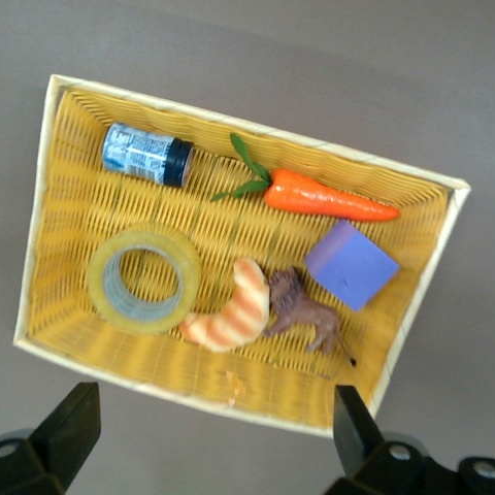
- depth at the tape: 42.2 centimeters.
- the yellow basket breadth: 38.1 centimeters.
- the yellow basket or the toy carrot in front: The toy carrot.
